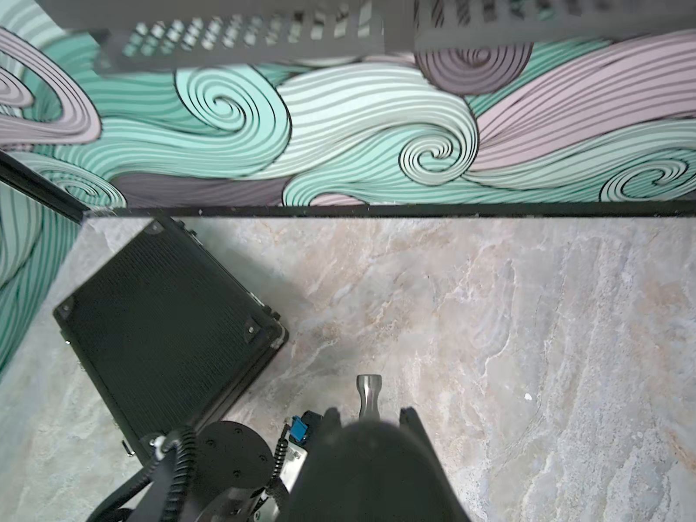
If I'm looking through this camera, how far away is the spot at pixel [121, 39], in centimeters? The spot at pixel [121, 39] sits about 20.0 centimeters away.
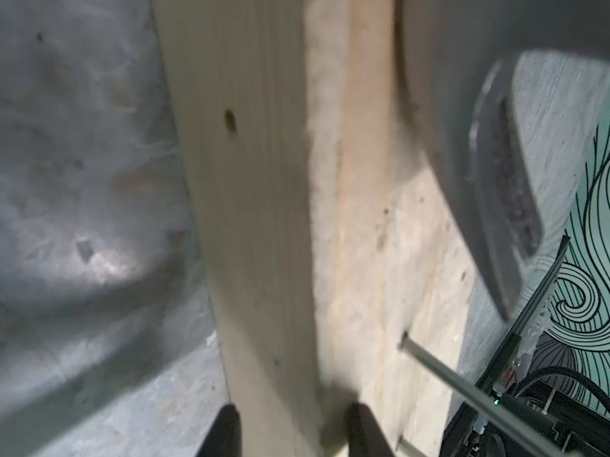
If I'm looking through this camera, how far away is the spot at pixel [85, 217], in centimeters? The spot at pixel [85, 217] sits about 7.6 centimeters away.
